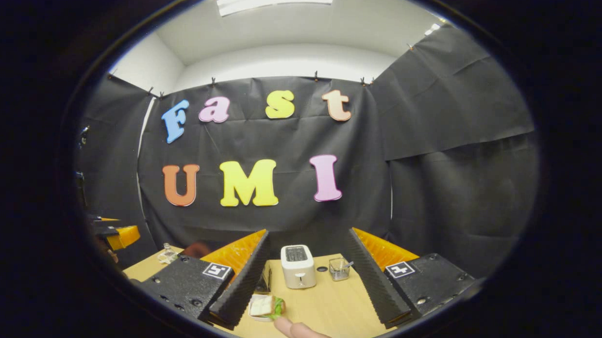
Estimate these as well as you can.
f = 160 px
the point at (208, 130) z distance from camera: 89 cm
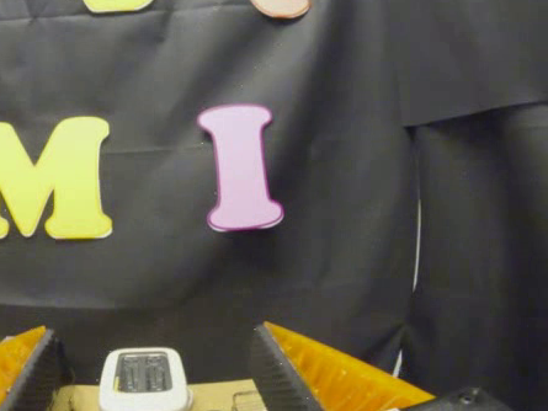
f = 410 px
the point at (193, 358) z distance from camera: 85 cm
